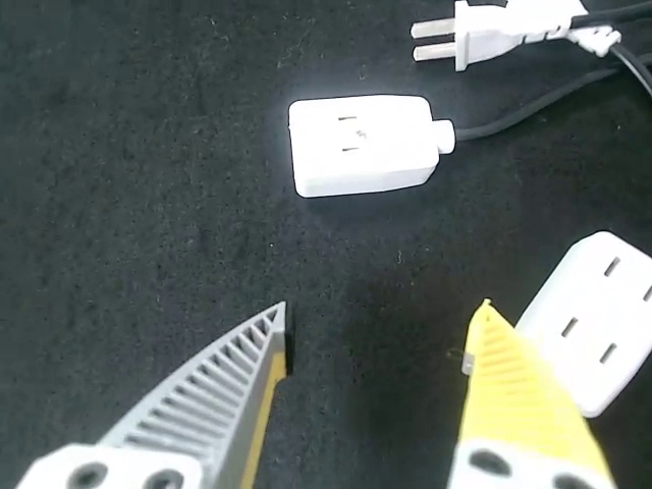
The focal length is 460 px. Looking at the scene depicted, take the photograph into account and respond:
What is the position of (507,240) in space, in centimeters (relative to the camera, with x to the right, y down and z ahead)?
(6.6, 0.1, 16.0)

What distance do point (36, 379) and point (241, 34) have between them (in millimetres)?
159

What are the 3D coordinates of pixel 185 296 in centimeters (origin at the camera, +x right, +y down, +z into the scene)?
(-4.8, 2.1, 17.2)

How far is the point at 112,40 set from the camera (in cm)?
20.8

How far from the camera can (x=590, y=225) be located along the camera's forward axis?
15.8 centimetres

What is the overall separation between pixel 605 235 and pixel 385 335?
0.240ft

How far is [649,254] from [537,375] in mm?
82

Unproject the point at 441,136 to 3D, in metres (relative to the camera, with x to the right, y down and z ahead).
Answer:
(0.043, -0.035, 0.160)

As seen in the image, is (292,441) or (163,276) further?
(163,276)

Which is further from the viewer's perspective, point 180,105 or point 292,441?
point 180,105

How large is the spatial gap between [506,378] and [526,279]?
6.2 centimetres

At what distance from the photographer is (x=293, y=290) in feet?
0.55

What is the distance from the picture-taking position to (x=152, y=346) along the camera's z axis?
6.64 inches

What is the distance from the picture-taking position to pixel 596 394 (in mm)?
128

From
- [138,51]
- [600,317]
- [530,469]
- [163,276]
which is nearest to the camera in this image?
[530,469]

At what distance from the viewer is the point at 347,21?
0.632 ft

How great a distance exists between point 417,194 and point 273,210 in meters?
0.05

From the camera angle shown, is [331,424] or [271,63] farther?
[271,63]

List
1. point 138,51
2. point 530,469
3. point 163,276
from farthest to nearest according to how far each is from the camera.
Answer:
point 138,51 → point 163,276 → point 530,469

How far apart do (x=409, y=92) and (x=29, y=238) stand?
16.2 cm

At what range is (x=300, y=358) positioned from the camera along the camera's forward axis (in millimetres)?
160

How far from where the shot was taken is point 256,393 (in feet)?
0.32

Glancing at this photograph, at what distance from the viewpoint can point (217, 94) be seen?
0.632 ft
